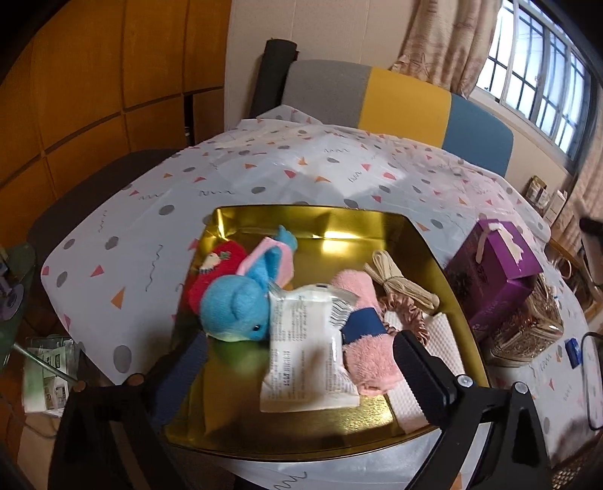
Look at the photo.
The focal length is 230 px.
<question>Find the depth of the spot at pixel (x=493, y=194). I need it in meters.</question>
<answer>0.527 m, roughly.</answer>
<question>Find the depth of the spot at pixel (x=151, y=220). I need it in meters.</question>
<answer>0.342 m, roughly.</answer>
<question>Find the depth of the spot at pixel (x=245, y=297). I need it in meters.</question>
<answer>0.175 m, roughly.</answer>
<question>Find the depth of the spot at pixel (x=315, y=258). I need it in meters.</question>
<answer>0.309 m, roughly.</answer>
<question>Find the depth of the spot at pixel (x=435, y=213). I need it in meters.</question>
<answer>0.460 m, roughly.</answer>
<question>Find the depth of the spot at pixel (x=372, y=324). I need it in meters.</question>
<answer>0.197 m, roughly.</answer>
